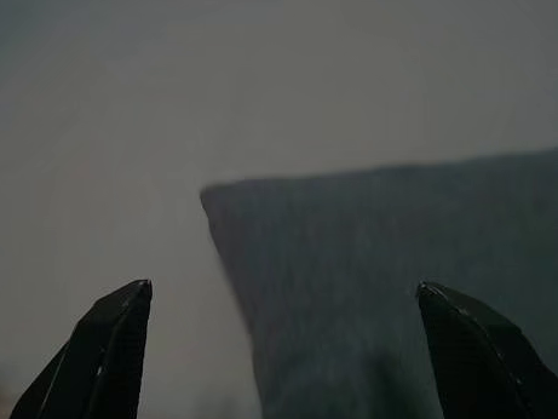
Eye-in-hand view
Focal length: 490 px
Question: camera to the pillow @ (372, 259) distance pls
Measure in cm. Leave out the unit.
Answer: 25.4

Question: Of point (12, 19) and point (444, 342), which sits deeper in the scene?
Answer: point (12, 19)

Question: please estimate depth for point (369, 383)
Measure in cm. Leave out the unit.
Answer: 21.1

